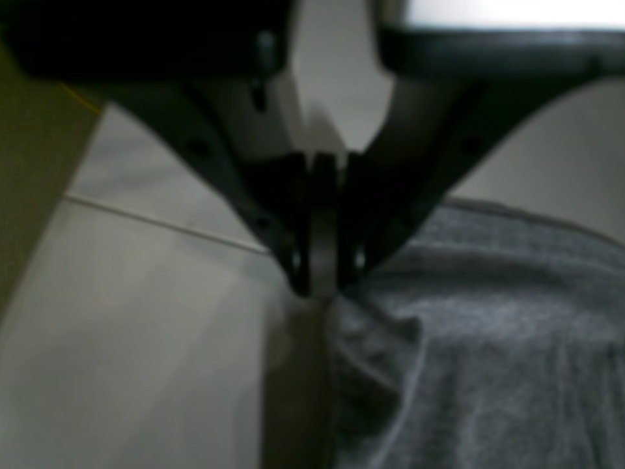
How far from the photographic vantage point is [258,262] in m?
0.113

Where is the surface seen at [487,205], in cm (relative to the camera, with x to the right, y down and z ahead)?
(9.7, -1.6, 18.2)

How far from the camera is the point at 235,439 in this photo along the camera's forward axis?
0.093 meters

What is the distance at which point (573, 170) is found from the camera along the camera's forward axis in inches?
9.93

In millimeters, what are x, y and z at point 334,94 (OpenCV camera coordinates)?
(10, -66, 158)

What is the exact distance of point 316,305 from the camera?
0.379 feet

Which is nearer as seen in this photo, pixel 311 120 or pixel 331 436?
pixel 331 436

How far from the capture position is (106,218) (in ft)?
0.320

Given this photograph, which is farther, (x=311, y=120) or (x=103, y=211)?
(x=311, y=120)

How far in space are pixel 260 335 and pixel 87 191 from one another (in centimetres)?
6.2

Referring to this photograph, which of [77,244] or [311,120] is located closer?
[77,244]

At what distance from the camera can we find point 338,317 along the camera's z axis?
0.116 m

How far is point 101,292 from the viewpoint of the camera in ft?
0.299

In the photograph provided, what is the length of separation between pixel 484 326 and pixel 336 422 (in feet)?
0.256

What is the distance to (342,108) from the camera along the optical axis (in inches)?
6.20

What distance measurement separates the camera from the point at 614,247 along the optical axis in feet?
0.737

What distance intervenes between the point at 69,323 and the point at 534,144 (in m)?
0.277

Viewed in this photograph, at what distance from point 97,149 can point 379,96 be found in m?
0.128

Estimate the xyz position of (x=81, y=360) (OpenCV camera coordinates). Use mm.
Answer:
(-53, 29, 84)

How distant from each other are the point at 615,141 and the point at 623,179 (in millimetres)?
50
